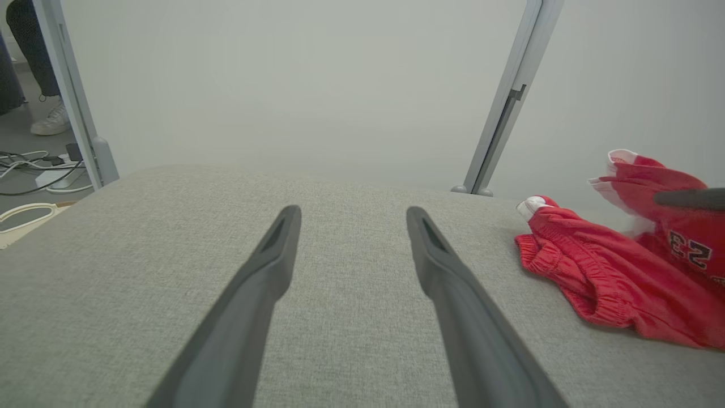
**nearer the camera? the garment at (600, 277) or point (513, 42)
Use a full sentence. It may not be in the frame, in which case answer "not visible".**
Measured from the camera, the closer of the garment at (600, 277) and point (513, 42) is the garment at (600, 277).

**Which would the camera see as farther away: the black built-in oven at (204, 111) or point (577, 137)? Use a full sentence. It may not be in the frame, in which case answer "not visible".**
not visible

